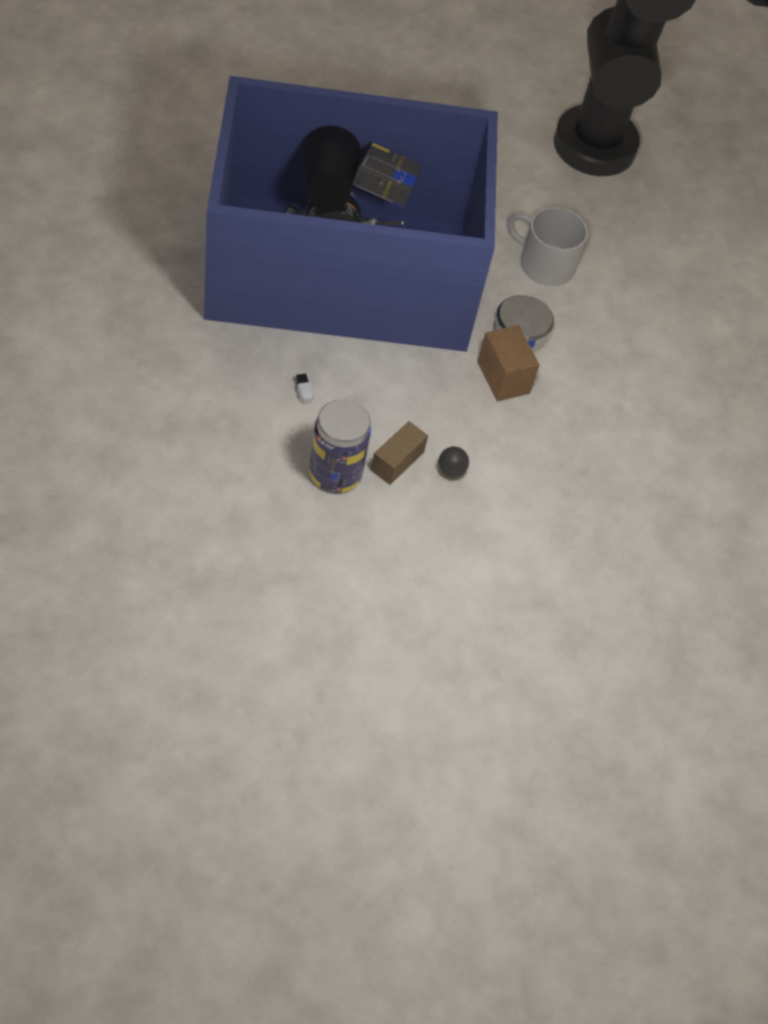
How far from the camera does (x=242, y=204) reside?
2.208 metres

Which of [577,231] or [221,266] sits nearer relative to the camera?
[221,266]

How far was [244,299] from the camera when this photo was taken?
2.043 metres

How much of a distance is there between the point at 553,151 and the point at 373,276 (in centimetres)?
53.4

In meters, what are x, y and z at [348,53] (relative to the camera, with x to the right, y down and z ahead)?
(-0.059, -0.759, 2.421)

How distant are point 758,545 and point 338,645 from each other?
601 mm

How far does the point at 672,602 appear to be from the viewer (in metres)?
1.926

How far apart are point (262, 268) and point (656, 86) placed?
68.2cm

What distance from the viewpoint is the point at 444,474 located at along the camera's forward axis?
77.85 inches

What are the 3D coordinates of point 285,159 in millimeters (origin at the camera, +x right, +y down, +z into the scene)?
(-145, -518, 2149)

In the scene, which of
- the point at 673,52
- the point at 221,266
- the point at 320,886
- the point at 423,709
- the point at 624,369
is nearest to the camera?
the point at 320,886

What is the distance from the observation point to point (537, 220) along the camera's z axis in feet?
7.156

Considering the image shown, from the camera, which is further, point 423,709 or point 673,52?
point 673,52

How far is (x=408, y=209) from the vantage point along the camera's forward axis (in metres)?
2.221

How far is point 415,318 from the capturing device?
205.6 cm

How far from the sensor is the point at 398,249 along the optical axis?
194.0cm

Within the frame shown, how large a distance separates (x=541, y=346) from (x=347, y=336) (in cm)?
28.2

